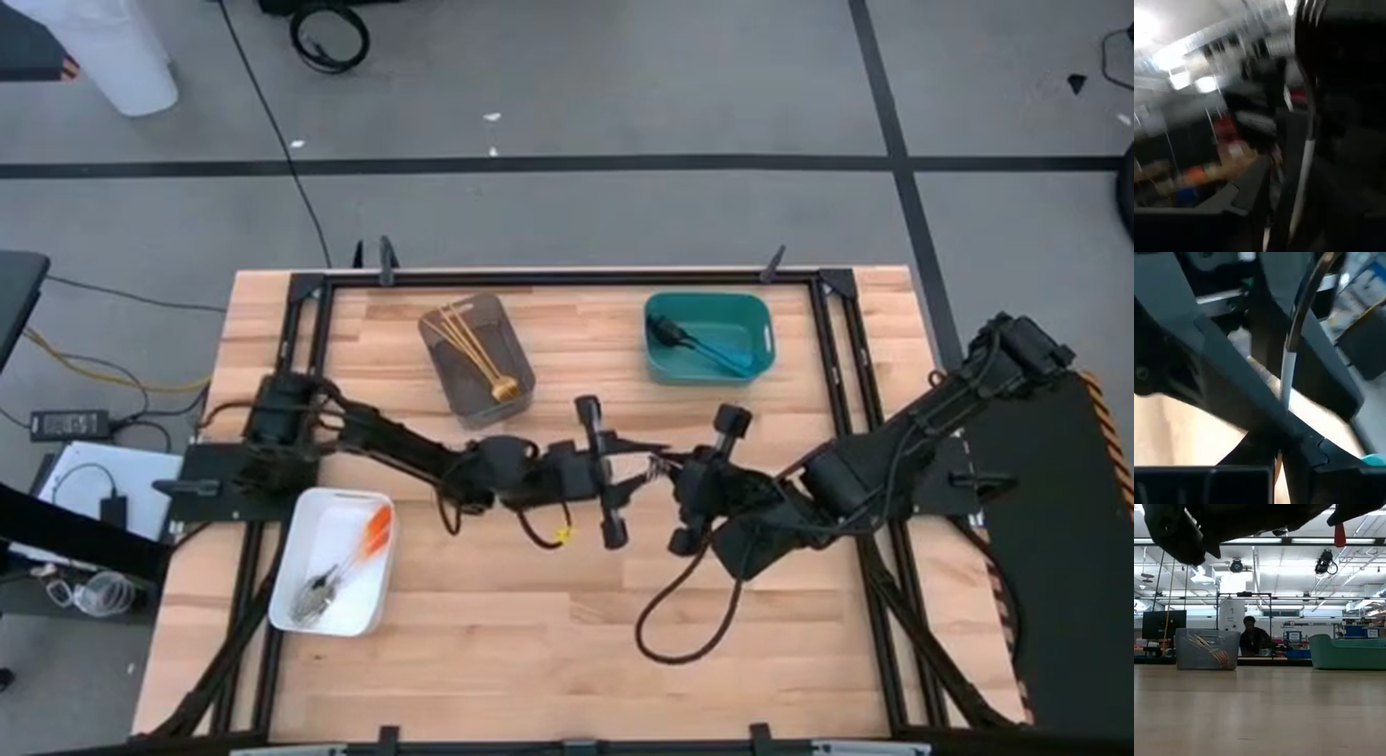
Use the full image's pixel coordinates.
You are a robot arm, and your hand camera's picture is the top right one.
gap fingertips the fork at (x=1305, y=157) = 0.3 inches.
